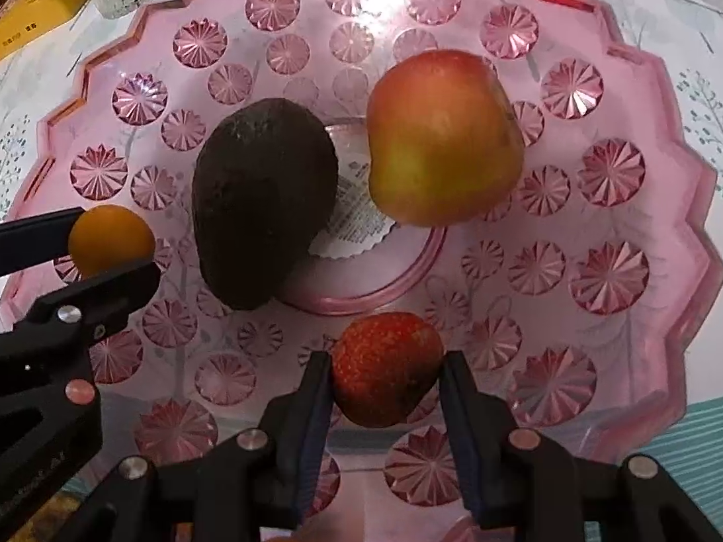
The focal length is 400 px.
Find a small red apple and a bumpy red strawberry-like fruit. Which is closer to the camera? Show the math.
Small red apple: pixel (441, 122), depth ≈ 12.3 cm
Bumpy red strawberry-like fruit: pixel (389, 355), depth ≈ 10.2 cm
Compare the depths: 10.2 < 12.3
Closer to the camera: bumpy red strawberry-like fruit
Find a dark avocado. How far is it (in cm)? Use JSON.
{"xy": [264, 176], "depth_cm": 13.1}
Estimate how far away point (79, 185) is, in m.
0.14
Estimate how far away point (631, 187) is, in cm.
12.7
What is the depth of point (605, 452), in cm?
8.2
